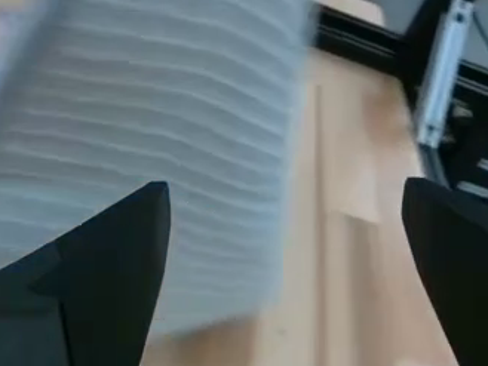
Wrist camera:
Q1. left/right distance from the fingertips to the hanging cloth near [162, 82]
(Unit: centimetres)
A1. Left 3 cm

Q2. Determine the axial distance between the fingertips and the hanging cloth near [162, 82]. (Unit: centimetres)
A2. 4 cm

